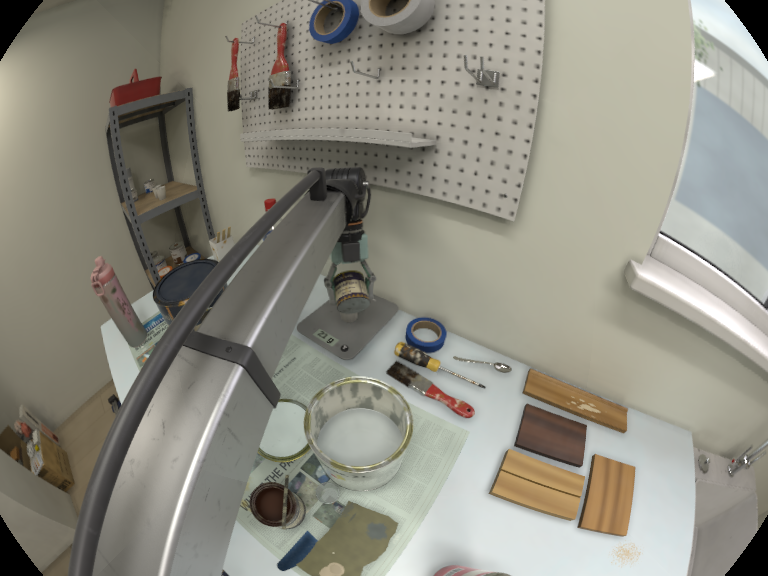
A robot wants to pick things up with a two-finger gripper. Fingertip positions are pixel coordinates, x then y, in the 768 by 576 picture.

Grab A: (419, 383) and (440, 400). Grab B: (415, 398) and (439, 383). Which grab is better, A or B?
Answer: B

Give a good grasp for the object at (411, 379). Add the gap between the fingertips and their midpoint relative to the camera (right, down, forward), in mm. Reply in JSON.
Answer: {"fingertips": [[422, 401], [437, 382]], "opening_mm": 57, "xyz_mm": [92, 207, 504]}

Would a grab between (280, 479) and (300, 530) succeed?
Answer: Yes

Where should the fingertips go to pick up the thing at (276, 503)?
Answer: [[268, 480], [303, 524]]

